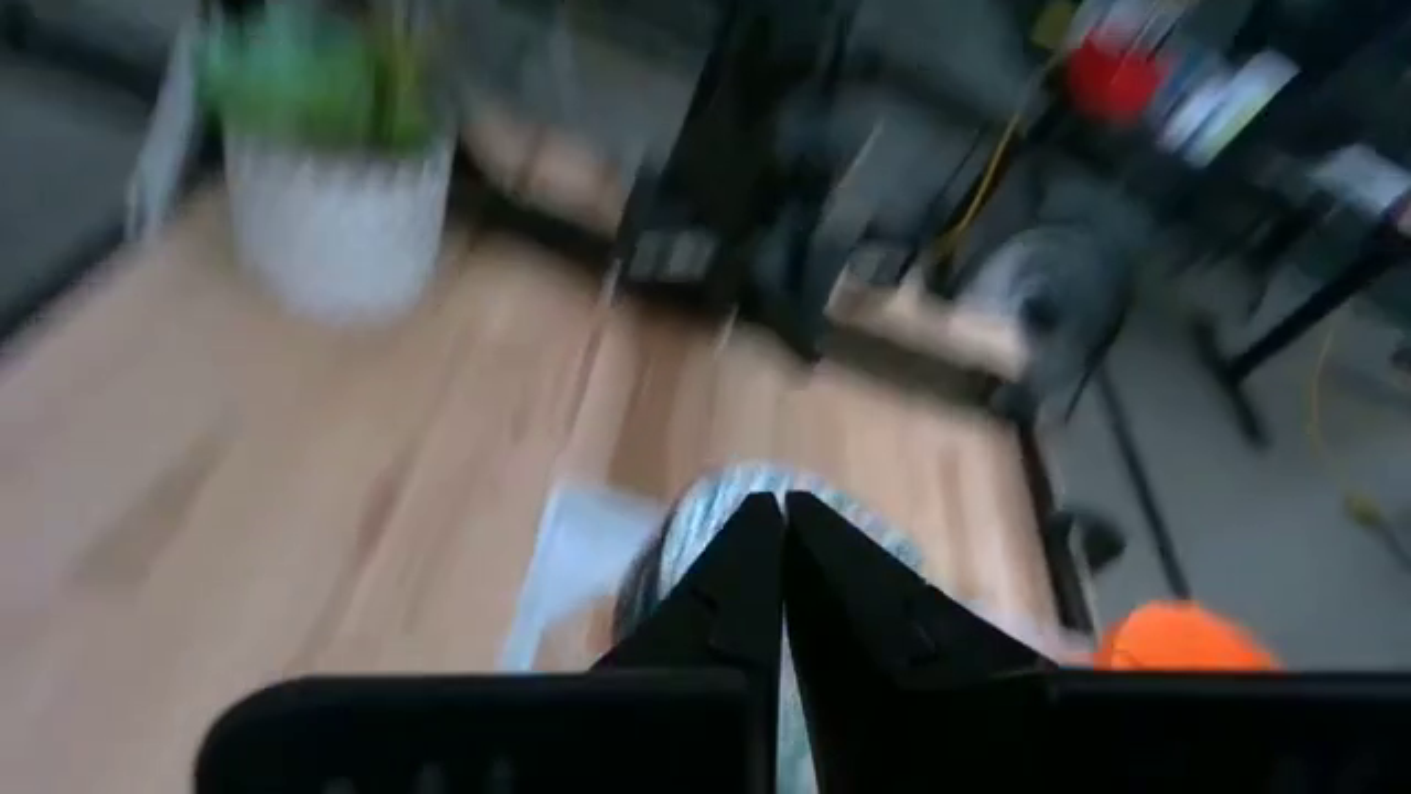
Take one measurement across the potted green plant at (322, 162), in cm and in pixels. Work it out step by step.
Physical span ≈ 13.7 cm
Edges: (227, 185), (450, 132)
Apparent span = sqrt((450 - 227)^2 + (185 - 132)^2) = 229 px
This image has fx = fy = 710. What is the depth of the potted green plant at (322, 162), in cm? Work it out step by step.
Depth = focal length * physical span / apparent span = 710 * 13.7 / 229 = 42.5 cm
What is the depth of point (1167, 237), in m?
3.552
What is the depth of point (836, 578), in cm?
7.5
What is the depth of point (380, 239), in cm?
46.0
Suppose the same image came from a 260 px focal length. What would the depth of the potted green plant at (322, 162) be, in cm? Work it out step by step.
Depth = focal length * physical span / apparent span = 260 * 13.7 / 229 = 15.6 cm
